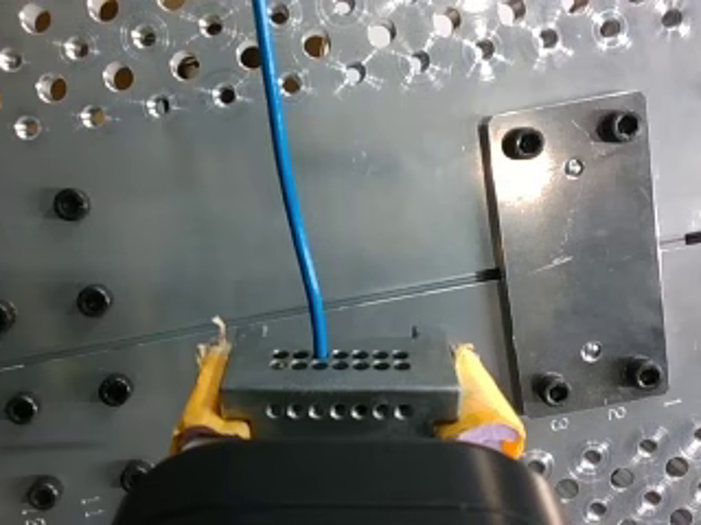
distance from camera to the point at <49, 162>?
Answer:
7.8 inches
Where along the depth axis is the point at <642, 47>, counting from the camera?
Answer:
8.3 inches
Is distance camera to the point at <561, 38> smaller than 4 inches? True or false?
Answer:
False
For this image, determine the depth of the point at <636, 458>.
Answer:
9.1 inches
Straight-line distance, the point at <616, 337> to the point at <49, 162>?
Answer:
7.4 inches
